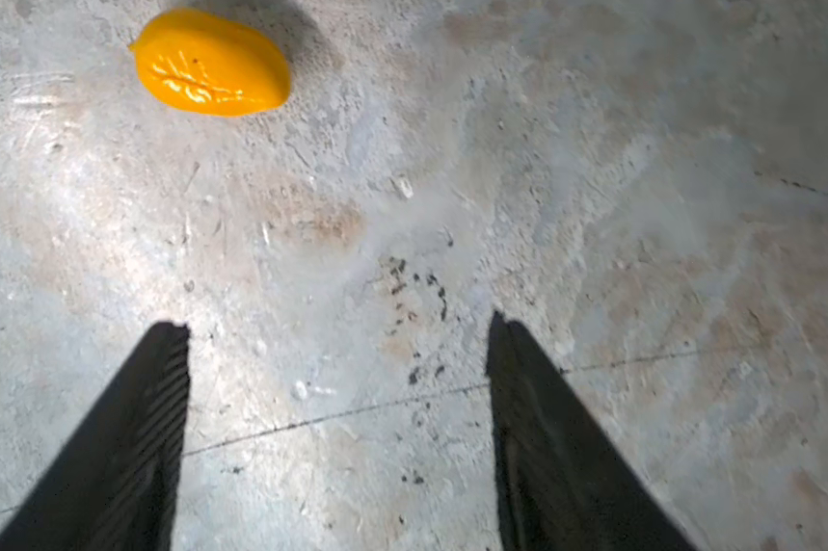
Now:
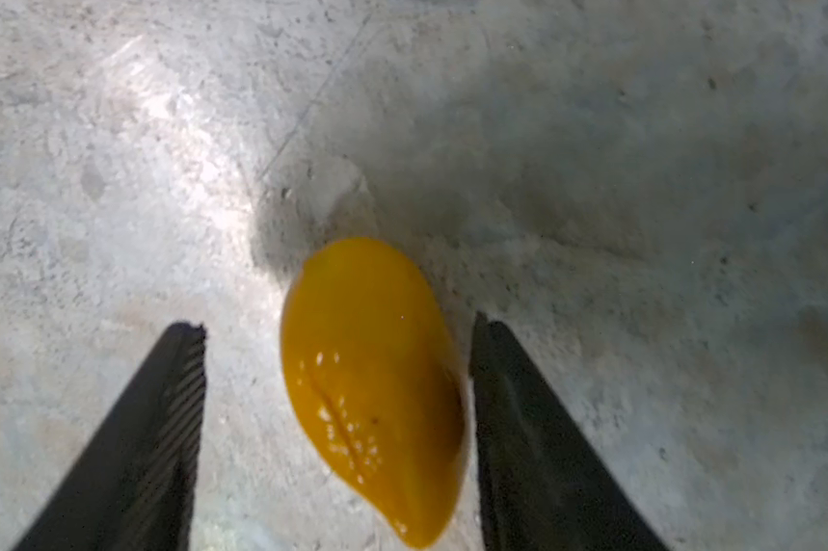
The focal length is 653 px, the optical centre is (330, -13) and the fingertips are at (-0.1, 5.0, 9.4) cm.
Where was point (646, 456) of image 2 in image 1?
[376, 124]
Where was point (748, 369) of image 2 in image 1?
[423, 56]
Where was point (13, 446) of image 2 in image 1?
out of view
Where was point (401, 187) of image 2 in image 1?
out of view
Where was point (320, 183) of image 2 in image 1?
out of view
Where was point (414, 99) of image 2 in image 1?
out of view
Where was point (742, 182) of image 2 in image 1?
out of view
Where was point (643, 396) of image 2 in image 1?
[369, 85]
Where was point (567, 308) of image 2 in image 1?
[321, 37]
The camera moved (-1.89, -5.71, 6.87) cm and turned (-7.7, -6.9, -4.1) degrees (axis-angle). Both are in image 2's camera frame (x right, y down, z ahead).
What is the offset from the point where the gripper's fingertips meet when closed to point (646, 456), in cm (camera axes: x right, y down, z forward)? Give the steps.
Same point in image 1: (376, 124)
Lens distortion: small
Corrected for the turn = (376, 124) rotated by (7.7, 6.9, 4.1) degrees = (448, 41)
Shift in y = 41 - 456 = -415 px
Pixels from centre = 41 - (-13) = 54 px
Depth = (focal length * move down - pixels from centre * move ahead) / shift = (653 * (-5.71) - 54 * 6.87) / (-415) = (-3728.63 - 370.98) / (-415) = -4099.61 / (-415) = 9.9 cm
Right of the camera ≈ 4.8 cm
Down from the camera ≈ 6.7 cm
Offset = (right, down, depth) - fingertips = (4.8, 6.7, 9.9) - (-0.1, 5.0, 9.4) = (4.9, 1.7, 0.5) cm
Would closing now pinch that exact spot? maybe
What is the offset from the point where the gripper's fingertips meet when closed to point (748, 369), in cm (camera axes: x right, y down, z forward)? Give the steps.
Same point in image 1: (423, 56)
Lens distortion: small
Corrected for the turn = (423, 56) rotated by (7.7, 6.9, 4.1) degrees = (502, -22)
Shift in y = -22 - 369 = -391 px
Pixels from centre = -22 - (-13) = -9 px
Depth = (focal length * move down - pixels from centre * move ahead) / shift = (653 * (-5.71) - (-9) * 6.87) / (-391) = (-3728.63 - (-61.83)) / (-391) = -3666.8 / (-391) = 9.4 cm
Right of the camera ≈ 6.0 cm
Down from the camera ≈ 5.2 cm
Offset = (right, down, depth) - fingertips = (6.0, 5.2, 9.4) - (-0.1, 5.0, 9.4) = (6.1, 0.2, 0.0) cm
Would closing now pinch that exact spot? no
